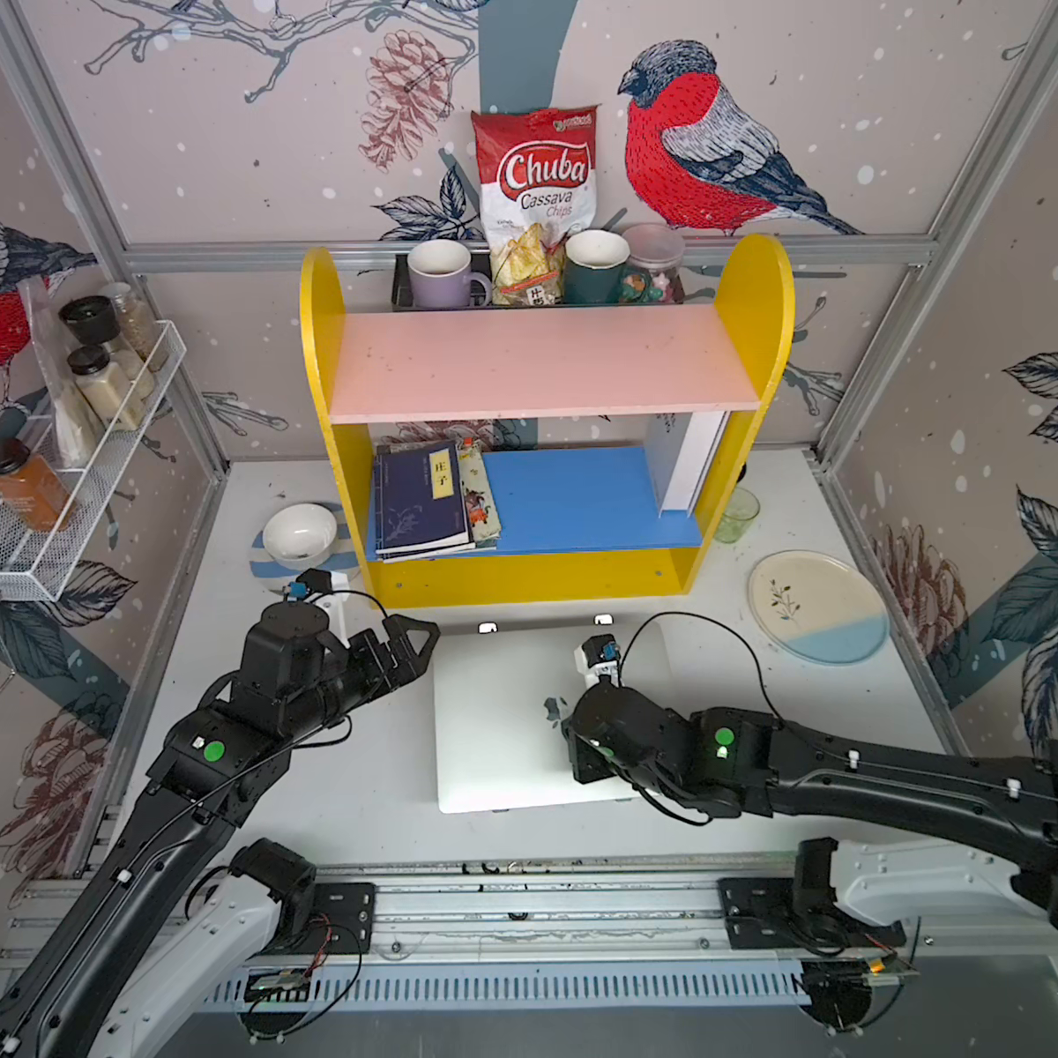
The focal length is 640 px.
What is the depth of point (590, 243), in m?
0.859
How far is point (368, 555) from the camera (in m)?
0.913
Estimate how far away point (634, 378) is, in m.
0.758
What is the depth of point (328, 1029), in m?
0.686
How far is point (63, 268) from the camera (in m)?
0.857
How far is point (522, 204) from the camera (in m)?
0.806
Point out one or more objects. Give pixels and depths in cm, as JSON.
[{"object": "white grey book", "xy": [697, 454], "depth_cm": 86.1}, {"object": "dark blue book", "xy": [419, 509], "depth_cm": 92.9}, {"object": "pale spice jar", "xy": [100, 381], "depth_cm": 76.9}, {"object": "green drinking glass", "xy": [741, 509], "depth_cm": 110.5}, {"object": "yellow shelf unit", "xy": [525, 428], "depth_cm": 124.8}, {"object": "illustrated thin book", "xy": [483, 517], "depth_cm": 94.1}]
